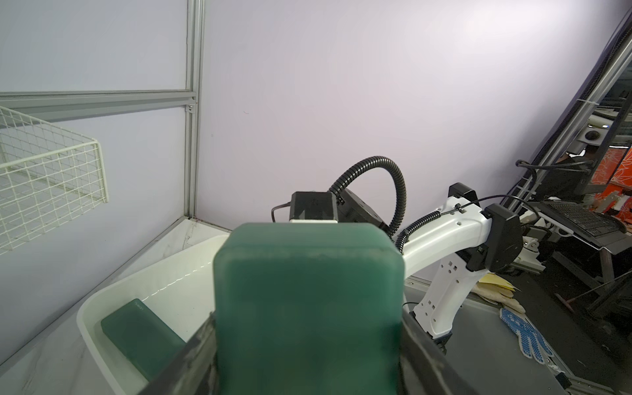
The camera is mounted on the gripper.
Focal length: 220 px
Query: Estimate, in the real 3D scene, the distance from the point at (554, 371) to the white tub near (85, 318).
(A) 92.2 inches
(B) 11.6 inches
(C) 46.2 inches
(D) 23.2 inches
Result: (C) 46.2 inches
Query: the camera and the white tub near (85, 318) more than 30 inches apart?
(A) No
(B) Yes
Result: (A) No
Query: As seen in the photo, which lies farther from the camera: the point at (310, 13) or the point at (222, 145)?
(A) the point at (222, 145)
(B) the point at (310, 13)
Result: (A) the point at (222, 145)
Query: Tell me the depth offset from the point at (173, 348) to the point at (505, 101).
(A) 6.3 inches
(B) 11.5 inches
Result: (A) 6.3 inches
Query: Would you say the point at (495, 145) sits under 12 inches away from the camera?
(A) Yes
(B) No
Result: (B) No
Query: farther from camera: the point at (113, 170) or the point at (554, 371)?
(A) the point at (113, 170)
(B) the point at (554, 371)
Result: (B) the point at (554, 371)
